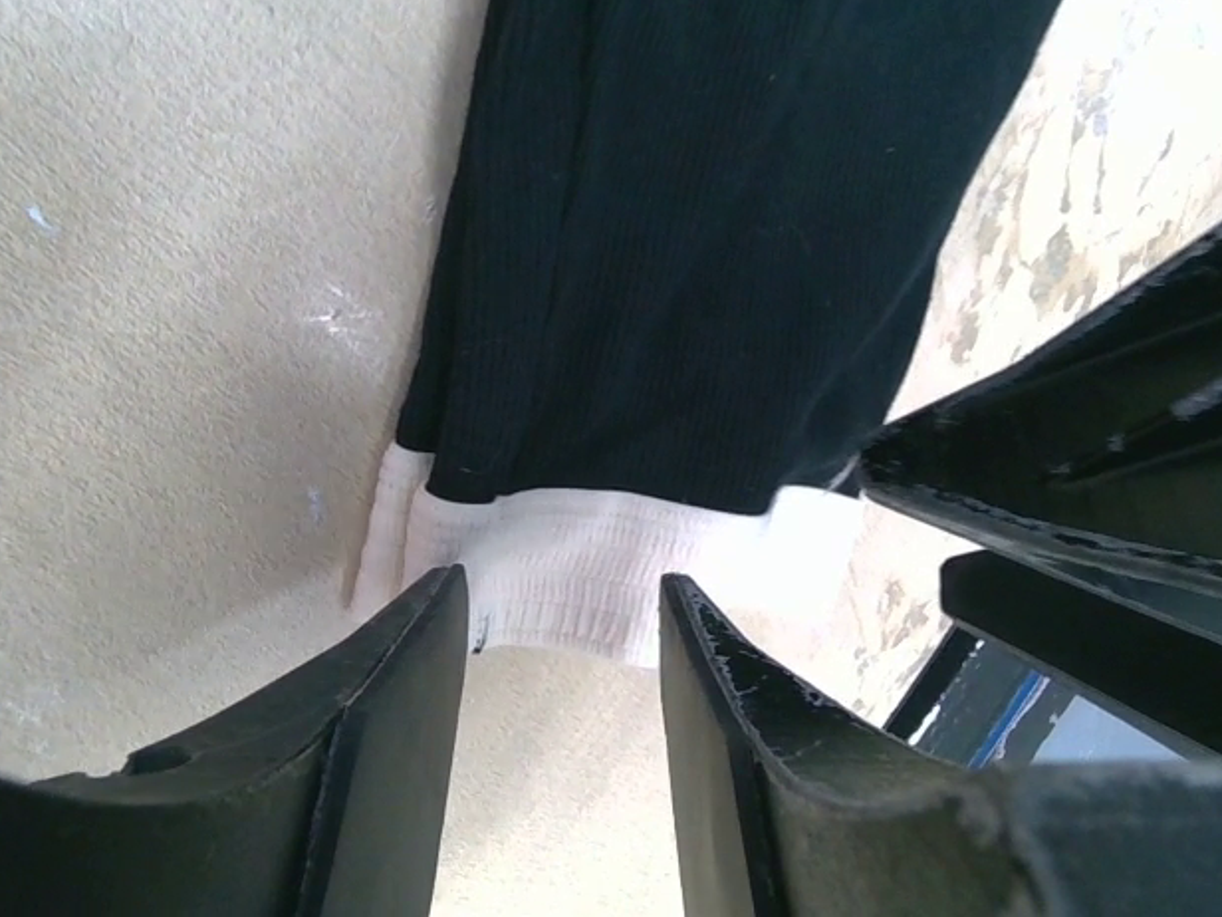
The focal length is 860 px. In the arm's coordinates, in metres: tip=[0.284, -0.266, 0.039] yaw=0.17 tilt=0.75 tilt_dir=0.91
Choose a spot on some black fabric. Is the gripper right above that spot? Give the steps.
Black fabric: at (736, 114)
Where the gripper would land: (497, 533)
Error right in the image ~ 0.050 m
Error up in the image ~ 0.077 m
Image right, in the arm's axes = (cos(yaw), sin(yaw)) = (cos(0.17), sin(0.17)) = (0.986, 0.169)
Image up, in the arm's axes = (-sin(yaw), cos(yaw)) = (-0.169, 0.986)
Move = error right * image right + error up * image up = 0.050 * (0.986, 0.169) + 0.077 * (-0.169, 0.986) = (0.036, 0.084) m
Target = tip + move = (0.284, -0.266) + (0.036, 0.084) = (0.320, -0.182) m
Length of the move = sqrt(0.036**2 + 0.084**2) = 0.091 m
Lined up (within 0.02 m)? 0.091 >= 0.02, so no
